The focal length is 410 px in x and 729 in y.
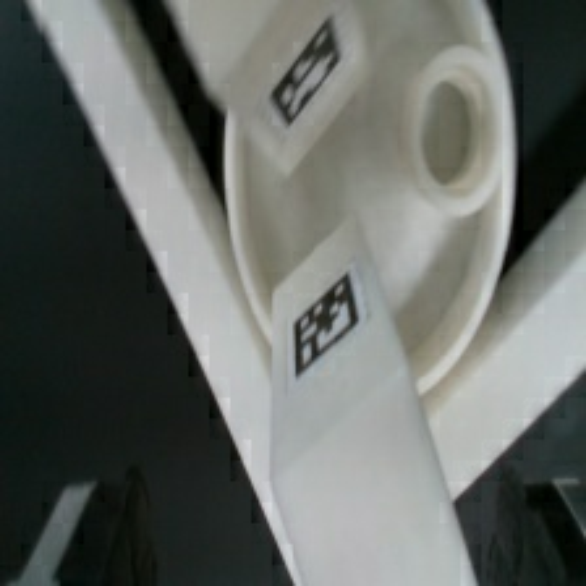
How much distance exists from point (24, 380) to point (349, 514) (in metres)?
0.182

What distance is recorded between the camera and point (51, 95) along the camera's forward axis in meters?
0.183

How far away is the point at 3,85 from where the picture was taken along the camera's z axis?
0.185 meters

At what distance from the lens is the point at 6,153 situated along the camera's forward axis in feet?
0.618

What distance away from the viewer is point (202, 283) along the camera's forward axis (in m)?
0.154

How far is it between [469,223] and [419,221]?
18 mm

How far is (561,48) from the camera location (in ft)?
0.519

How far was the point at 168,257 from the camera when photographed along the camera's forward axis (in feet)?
0.505

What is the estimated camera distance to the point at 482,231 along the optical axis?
14.7 centimetres

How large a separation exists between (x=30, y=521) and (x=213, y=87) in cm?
19.3

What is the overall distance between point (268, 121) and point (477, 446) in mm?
101

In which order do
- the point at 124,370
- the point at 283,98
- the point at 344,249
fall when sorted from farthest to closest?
the point at 124,370
the point at 344,249
the point at 283,98

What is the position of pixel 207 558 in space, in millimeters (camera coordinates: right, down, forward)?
(-43, 73, 200)

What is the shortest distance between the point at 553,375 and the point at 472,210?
0.145 ft

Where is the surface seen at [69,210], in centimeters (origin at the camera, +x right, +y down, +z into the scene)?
(-10.3, -2.0, 18.8)

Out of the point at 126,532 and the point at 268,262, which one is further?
the point at 268,262

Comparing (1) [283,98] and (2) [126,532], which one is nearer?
(2) [126,532]

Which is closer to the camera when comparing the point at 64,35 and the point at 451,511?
the point at 451,511

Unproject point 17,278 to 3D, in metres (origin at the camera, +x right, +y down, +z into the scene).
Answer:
(-0.132, -0.003, 0.195)

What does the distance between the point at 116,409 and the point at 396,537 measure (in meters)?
0.152

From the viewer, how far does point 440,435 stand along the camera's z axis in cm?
15.1

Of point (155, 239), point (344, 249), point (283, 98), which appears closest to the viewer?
point (283, 98)

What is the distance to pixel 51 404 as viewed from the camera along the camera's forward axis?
0.657 feet
